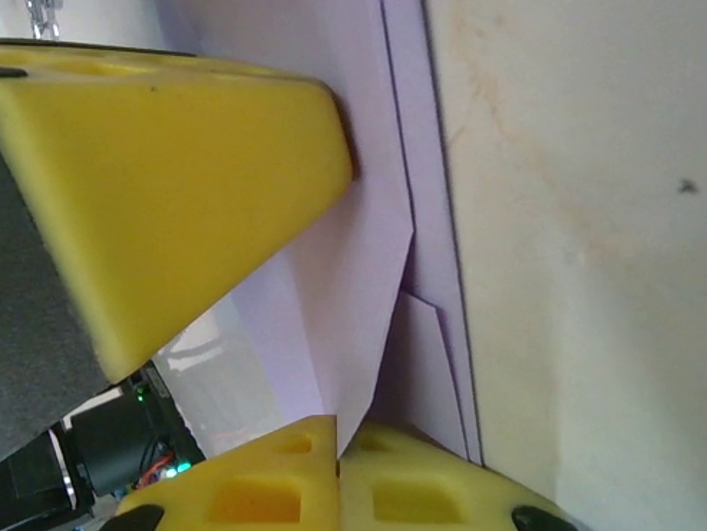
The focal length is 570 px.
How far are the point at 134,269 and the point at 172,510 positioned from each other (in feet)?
0.091

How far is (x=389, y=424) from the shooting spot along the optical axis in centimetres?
9.4

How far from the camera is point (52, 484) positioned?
36.2 centimetres

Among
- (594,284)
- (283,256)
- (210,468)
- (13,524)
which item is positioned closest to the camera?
(594,284)

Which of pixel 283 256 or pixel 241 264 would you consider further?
pixel 283 256

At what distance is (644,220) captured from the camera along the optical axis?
43mm

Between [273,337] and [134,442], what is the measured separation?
12.58 inches

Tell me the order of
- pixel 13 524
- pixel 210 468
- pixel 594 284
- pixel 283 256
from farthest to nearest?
pixel 13 524
pixel 283 256
pixel 210 468
pixel 594 284

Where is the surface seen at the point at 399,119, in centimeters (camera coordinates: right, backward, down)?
(0.5, -6.4, -1.7)

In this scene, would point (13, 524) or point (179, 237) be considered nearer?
point (179, 237)

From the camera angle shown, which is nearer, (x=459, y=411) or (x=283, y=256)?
(x=459, y=411)

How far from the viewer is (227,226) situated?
0.065 metres

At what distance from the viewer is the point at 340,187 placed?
73mm

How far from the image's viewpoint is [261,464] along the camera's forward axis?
7.4cm

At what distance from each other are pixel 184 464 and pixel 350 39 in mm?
399

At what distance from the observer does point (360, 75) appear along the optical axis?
6.7cm

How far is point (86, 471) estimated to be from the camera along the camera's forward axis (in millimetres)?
381

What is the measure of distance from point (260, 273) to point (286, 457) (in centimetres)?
5.6

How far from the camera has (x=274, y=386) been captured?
14.2cm

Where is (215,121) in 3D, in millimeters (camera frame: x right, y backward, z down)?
(-15, -62, -16)

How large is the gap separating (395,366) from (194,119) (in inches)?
1.80

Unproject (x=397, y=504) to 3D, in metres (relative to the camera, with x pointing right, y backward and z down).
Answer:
(0.006, -0.074, 0.031)

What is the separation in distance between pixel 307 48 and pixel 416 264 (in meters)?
0.033
